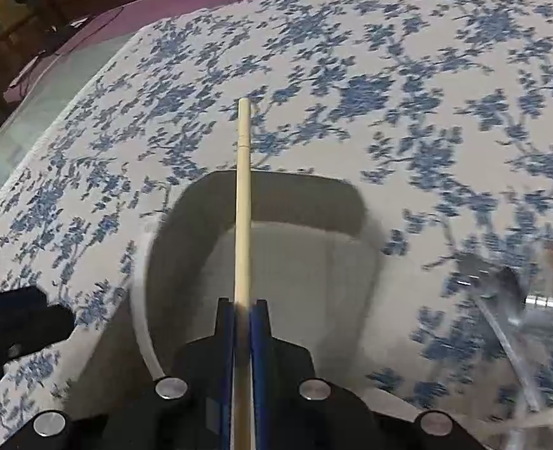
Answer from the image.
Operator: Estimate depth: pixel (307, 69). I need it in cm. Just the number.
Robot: 38.5
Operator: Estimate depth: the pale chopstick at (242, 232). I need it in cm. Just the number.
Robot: 13.9
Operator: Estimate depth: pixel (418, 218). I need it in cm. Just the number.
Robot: 24.3
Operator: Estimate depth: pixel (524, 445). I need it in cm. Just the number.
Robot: 14.5
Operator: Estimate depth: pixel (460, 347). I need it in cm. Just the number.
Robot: 18.9
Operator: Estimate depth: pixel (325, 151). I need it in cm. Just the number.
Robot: 30.4
